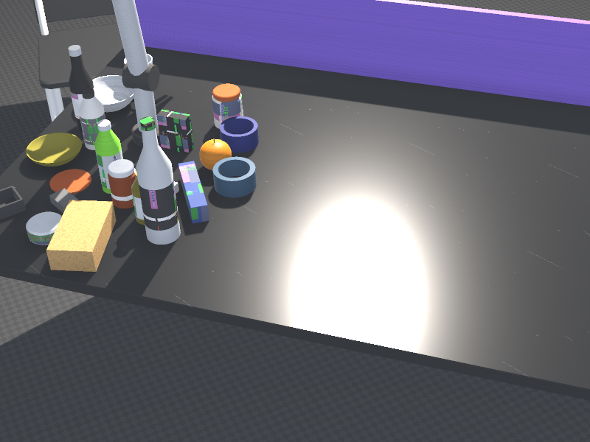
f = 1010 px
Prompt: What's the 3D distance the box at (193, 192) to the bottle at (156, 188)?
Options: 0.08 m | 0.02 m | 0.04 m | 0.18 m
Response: 0.18 m

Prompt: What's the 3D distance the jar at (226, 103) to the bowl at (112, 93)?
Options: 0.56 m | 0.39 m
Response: 0.39 m

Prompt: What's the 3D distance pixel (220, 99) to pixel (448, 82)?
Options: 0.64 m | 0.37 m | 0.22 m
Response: 0.64 m

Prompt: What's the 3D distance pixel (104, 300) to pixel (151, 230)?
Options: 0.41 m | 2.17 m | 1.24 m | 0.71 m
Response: 1.24 m

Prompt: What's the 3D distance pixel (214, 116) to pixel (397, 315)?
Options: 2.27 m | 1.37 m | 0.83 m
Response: 0.83 m

